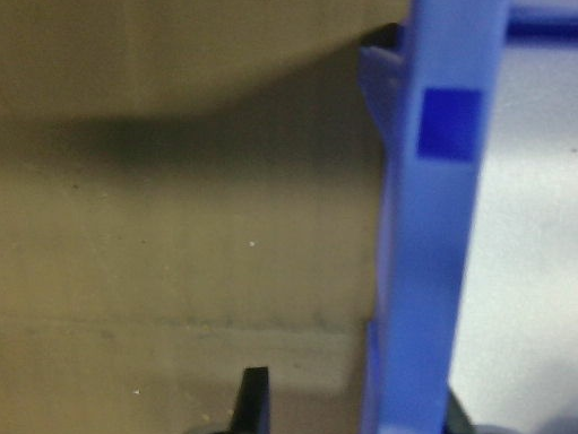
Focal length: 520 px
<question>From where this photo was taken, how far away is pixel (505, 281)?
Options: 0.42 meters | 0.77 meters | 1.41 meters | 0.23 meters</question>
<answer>0.23 meters</answer>
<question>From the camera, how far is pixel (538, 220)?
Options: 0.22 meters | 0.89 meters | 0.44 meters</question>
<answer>0.22 meters</answer>
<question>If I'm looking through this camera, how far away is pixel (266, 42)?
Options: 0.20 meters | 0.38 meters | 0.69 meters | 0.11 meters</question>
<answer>0.20 meters</answer>
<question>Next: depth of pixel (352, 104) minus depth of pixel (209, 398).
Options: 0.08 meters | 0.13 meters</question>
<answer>0.08 meters</answer>
